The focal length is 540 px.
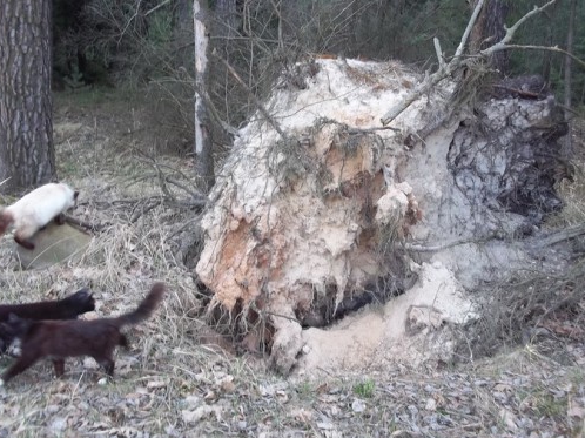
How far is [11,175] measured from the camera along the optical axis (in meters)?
6.88

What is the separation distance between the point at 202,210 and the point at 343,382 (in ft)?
8.01

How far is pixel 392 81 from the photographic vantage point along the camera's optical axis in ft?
18.2

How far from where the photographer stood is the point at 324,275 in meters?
5.13

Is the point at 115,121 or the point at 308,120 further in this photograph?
the point at 115,121

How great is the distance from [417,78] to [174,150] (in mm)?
5553

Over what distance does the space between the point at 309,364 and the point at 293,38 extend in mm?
3798

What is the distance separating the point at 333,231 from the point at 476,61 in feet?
7.12

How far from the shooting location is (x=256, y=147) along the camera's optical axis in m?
5.28

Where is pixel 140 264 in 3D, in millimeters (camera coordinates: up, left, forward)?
(-435, 1451, 5233)

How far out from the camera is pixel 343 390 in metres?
3.90

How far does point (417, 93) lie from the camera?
16.3ft

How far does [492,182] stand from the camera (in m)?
5.68

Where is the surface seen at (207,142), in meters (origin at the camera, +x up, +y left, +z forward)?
(0.91, 1.01, 6.43)

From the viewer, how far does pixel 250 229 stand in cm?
494

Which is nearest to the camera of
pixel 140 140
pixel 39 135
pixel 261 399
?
pixel 261 399

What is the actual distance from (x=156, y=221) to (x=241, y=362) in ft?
7.13

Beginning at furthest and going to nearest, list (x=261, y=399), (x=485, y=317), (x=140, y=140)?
(x=140, y=140) → (x=485, y=317) → (x=261, y=399)

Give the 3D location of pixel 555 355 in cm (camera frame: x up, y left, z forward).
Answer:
(-111, -213, 439)

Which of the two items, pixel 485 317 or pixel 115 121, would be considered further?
pixel 115 121

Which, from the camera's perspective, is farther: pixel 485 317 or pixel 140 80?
pixel 140 80

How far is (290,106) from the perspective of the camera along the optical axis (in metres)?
5.48

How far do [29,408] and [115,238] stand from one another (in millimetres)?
2226
